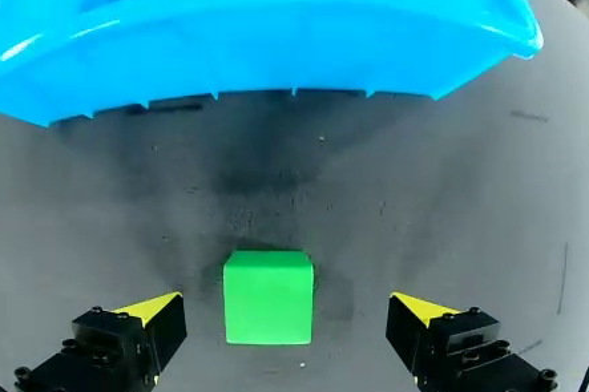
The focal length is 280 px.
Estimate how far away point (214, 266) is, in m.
0.117
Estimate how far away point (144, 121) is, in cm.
11.5
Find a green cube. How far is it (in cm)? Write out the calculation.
Location: (267, 286)
Endpoints: (225, 298), (313, 298)
Span in pixels = 313 - 225 = 88 px
Actual span: about 2.9 cm
Depth = focal length * actual span / span in pixels = 280 * 2.9 / 88 = 9.2 cm
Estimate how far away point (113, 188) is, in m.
0.114
